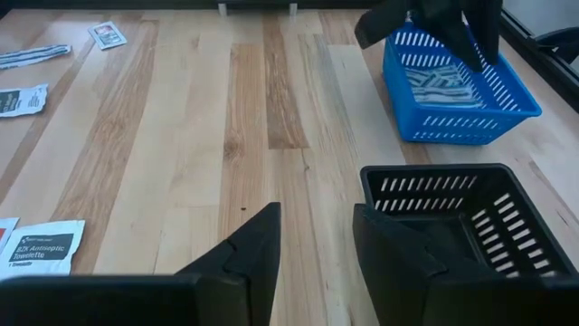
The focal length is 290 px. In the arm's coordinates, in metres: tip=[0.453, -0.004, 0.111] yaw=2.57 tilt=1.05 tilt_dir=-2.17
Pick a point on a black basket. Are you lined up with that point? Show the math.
Black basket: pixel (443, 217)
Spot straight below the gripper: (298, 301)
Error right in the image: about 0.123 m
Error up in the image: about 0.065 m
Image right, in the arm's axes = (cos(yaw), sin(yaw)) = (cos(2.57), sin(2.57)) = (-0.841, 0.541)
Image up, in the arm's axes = (-sin(yaw), cos(yaw)) = (-0.541, -0.841)
Move = error right * image right + error up * image up = 0.123 * (-0.841, 0.541) + 0.065 * (-0.541, -0.841) = (-0.139, 0.012) m
New position = tip + move = (0.453, -0.004) + (-0.139, 0.012) = (0.314, 0.008) m
Distance to move = sqrt((-0.139)^2 + 0.012^2) = 0.140 m
Lined up (within 0.02 m)? 0.140 >= 0.02, so no
